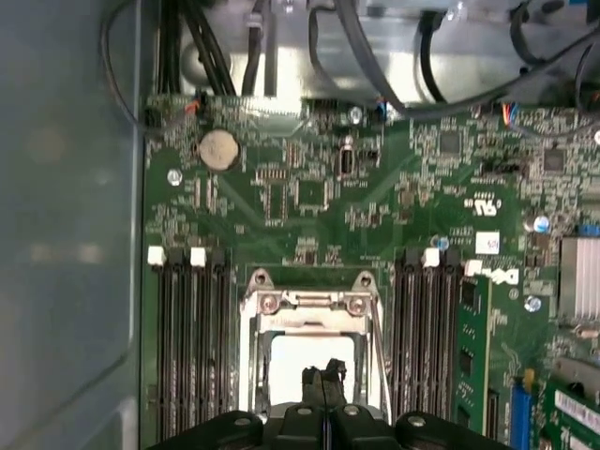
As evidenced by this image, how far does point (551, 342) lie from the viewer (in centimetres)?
20.5

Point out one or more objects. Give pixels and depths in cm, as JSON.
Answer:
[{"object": "cpu", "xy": [289, 361], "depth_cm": 19.2}, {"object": "motherboard", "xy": [375, 202], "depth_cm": 20.1}]

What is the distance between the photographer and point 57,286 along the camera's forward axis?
0.130 metres

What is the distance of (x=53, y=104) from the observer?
0.126 m

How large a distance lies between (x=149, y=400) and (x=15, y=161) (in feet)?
0.467

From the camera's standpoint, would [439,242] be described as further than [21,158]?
Yes

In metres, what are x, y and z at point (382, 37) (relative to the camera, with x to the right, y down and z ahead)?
(0.048, -0.111, 0.213)

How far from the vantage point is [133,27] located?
0.598 ft

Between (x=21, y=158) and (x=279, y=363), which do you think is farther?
(x=279, y=363)

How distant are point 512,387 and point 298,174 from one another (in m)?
0.167

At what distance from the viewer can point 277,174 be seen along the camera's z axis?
0.199 meters

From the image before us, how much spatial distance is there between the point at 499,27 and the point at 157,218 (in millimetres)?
224

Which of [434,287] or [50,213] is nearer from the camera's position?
[50,213]

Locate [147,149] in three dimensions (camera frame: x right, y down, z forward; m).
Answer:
(-0.080, -0.043, 0.197)

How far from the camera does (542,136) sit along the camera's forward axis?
0.201 metres

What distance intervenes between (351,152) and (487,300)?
9.5 centimetres

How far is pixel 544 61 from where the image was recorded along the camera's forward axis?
0.188 metres

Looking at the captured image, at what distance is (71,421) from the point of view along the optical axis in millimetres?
140
